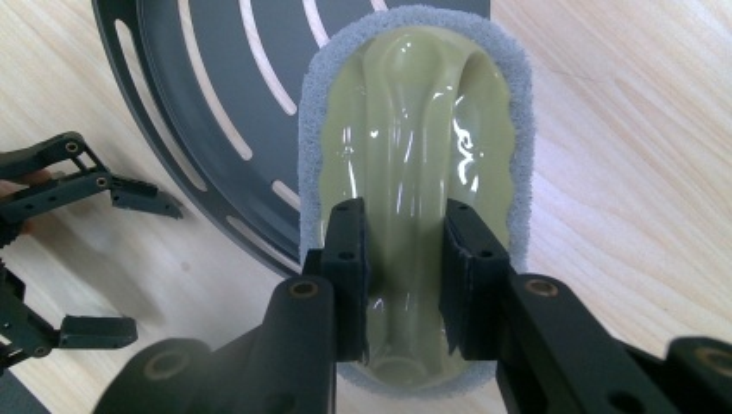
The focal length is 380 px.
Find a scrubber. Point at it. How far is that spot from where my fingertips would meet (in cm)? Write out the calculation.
Where the fingertips would meet: pixel (395, 228), depth ≈ 11.2 cm
Scrubber: pixel (418, 121), depth ≈ 9.5 cm
Forward = object depth − fingertip depth = 9.5 − 11.2 = -1.7 cm
Right of the fingertips ≈ 0.5 cm
Down from the fingertips ≈ -2.8 cm
Straight-line distance = √(forward² + right² + down²) = √((-1.7)² + 0.5² + (-2.8)²) = 3.3 cm
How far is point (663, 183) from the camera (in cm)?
22.2
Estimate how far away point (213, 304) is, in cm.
25.3
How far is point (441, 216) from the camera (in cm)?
9.5
